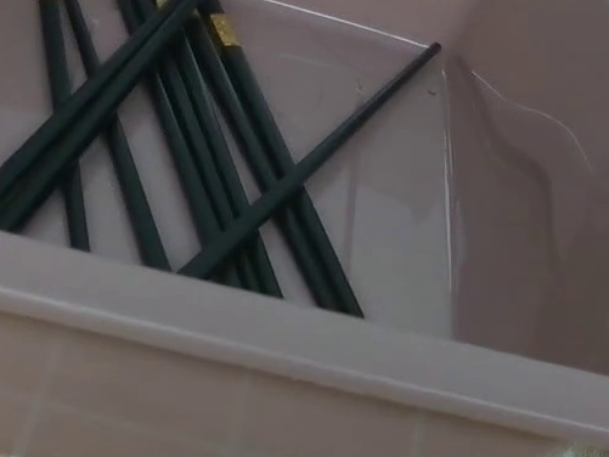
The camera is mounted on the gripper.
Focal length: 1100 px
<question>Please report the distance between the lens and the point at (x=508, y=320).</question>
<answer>Around 12.3 inches.</answer>
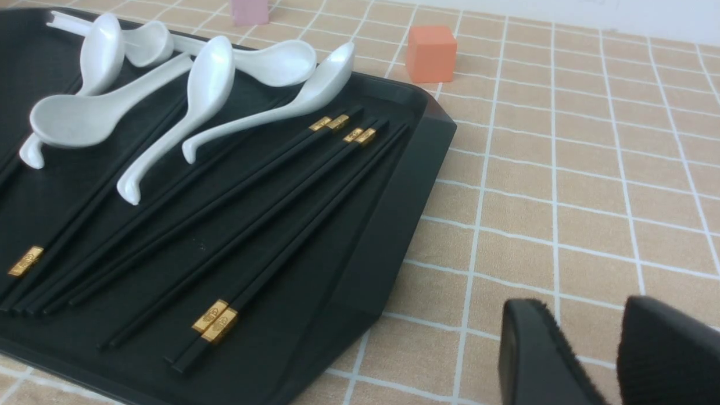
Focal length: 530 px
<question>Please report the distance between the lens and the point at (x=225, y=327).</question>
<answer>Around 10.3 inches.</answer>
